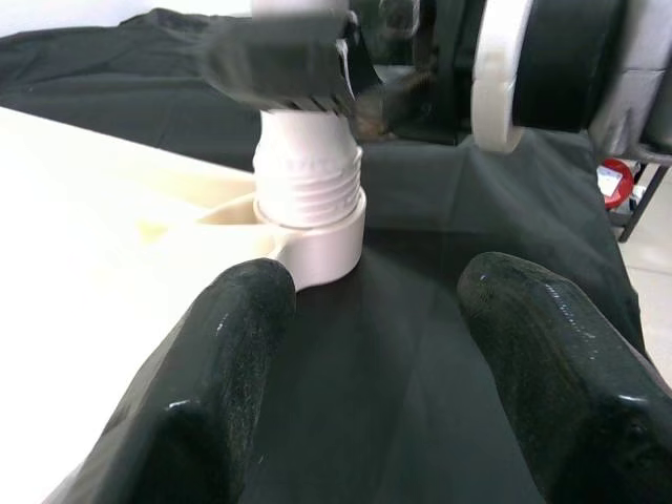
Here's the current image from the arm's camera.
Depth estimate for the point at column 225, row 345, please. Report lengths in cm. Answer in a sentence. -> The distance between the lens and the point at column 225, row 345 is 6.5 centimetres.
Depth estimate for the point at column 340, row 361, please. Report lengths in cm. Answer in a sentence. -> Looking through the camera, the point at column 340, row 361 is about 22.0 centimetres away.
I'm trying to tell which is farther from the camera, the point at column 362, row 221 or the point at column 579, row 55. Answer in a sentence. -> Between the point at column 362, row 221 and the point at column 579, row 55, the object deeper in the scene is the point at column 362, row 221.
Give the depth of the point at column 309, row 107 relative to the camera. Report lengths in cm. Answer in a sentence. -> The range from the camera to the point at column 309, row 107 is 12.6 centimetres.
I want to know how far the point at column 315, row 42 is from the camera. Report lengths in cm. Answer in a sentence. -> Seen from the camera, the point at column 315, row 42 lies at a depth of 10.8 centimetres.
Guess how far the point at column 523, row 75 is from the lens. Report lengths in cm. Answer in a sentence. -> The depth of the point at column 523, row 75 is 11.0 centimetres.
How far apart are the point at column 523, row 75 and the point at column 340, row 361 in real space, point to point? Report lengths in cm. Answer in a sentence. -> The estimated distance from the point at column 340, row 361 to the point at column 523, row 75 is 15.8 centimetres.
